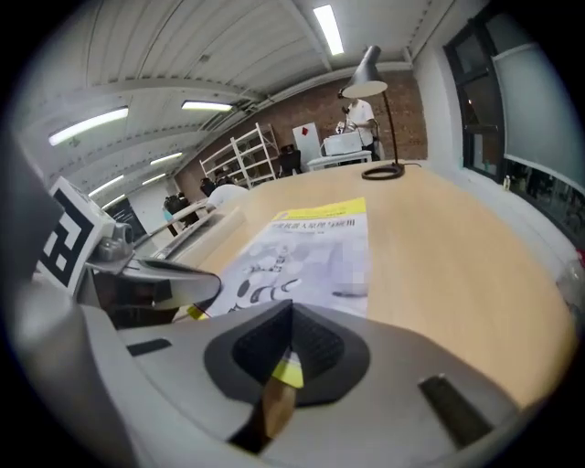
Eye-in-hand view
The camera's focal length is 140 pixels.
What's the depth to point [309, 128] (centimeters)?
252.0 cm
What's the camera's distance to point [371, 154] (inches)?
65.3 in
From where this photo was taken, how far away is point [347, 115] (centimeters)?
154.9 cm
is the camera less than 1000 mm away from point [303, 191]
Yep
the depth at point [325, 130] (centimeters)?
287.0 cm
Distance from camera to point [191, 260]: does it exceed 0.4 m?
Nope
